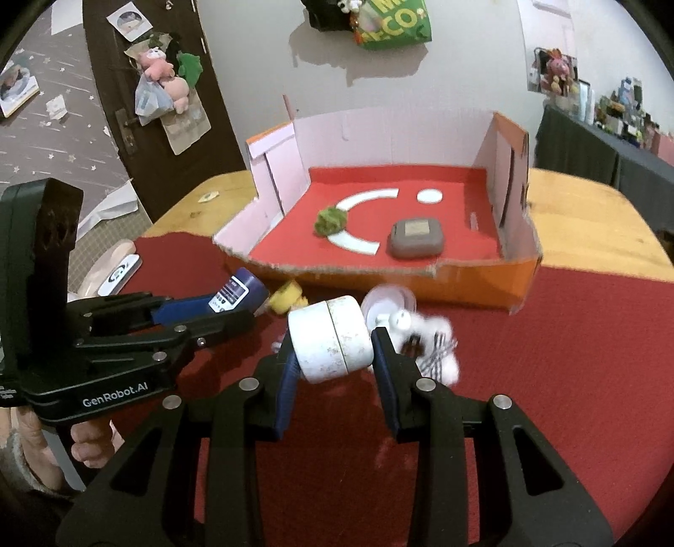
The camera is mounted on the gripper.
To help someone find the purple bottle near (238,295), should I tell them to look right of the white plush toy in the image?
no
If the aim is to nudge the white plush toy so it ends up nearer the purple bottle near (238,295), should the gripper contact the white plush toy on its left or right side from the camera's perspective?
right
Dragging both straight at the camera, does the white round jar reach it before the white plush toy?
yes
